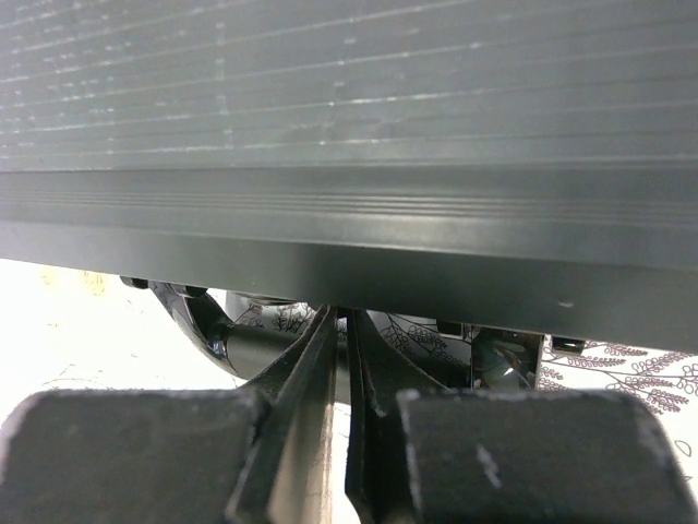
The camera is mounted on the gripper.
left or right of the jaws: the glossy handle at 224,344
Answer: Left
